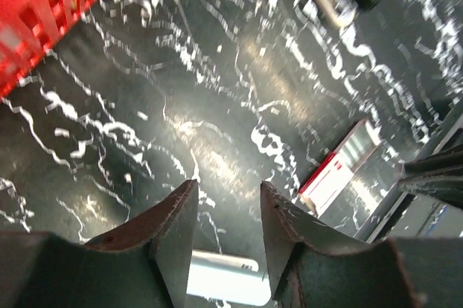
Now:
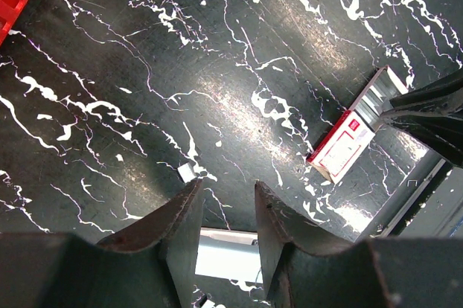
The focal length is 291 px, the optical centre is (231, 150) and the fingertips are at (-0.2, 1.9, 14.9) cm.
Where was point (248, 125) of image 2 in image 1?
[247, 157]
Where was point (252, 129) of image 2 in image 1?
[250, 161]
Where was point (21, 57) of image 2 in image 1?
[49, 74]
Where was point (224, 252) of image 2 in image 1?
[215, 272]
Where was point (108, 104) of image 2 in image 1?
[124, 126]
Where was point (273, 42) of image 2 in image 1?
[273, 88]
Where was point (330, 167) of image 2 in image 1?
[315, 200]
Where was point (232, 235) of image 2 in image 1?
[224, 258]
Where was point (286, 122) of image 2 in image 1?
[279, 158]
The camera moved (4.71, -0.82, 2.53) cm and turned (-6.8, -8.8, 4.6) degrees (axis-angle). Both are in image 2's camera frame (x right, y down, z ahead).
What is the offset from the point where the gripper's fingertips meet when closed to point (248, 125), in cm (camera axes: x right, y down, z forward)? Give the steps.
Same point in image 1: (247, 157)
Lens distortion: small
With the camera's turn undone = (247, 157) rotated by (6.8, 8.8, -4.6) degrees = (292, 119)
Shift in x = 292 - 248 = 44 px
Pixels from centre = 292 - 231 = 61 px
Depth = (focal length · move right - pixels from centre · move ahead) / shift = (291 · 4.71 - 61 · 2.53) / 44 = (1370.61 - 154.33) / 44 = 1216.28 / 44 = 27.6 cm
Right of the camera = (x - centre x) · depth / focal length = (248 - 231) · 27.6 / 291 = 1.6 cm
Down from the camera = (y - centre y) · depth / focal length = (125 - 150) · 27.6 / 291 = -2.4 cm
From the fingertips = (right, down, depth) - fingertips = (1.6, -2.4, 27.6) - (-0.2, 1.9, 14.9) = (1.8, -4.3, 12.7) cm
Between the fingers? no
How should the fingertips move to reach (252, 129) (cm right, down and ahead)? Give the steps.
Same point in image 1: (250, 161)
Lens distortion: small
With the camera's turn undone = (250, 161) rotated by (6.8, 8.8, -4.6) degrees = (295, 123)
Shift in x = 295 - 252 = 43 px
Pixels from centre = 295 - 231 = 64 px
Depth = (focal length · move right - pixels from centre · move ahead) / shift = (291 · 4.71 - 64 · 2.53) / 43 = (1370.61 - 161.92) / 43 = 1208.69 / 43 = 28.1 cm
Right of the camera = (x - centre x) · depth / focal length = (252 - 231) · 28.1 / 291 = 2.0 cm
Down from the camera = (y - centre y) · depth / focal length = (129 - 150) · 28.1 / 291 = -2.0 cm
From the fingertips = (right, down, depth) - fingertips = (2.0, -2.0, 28.1) - (-0.2, 1.9, 14.9) = (2.2, -3.9, 13.2) cm
Between the fingers? no
